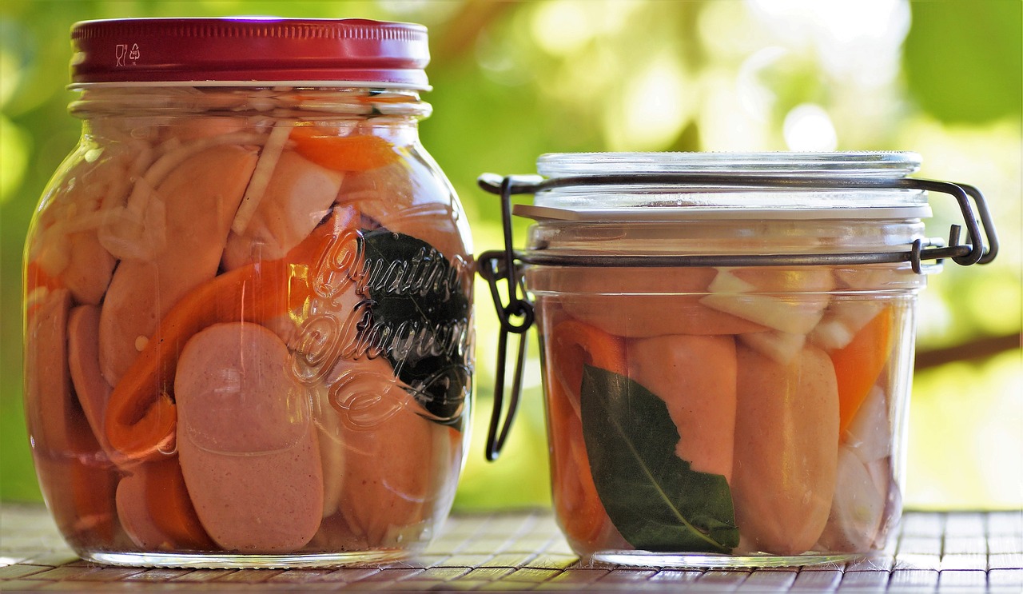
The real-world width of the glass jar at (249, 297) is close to 10.9 cm.
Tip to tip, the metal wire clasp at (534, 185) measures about 12.6 cm.
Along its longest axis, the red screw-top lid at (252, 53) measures 8.7 cm.
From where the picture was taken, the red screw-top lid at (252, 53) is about 43.0 cm away.
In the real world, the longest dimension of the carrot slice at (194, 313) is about 7.8 cm.
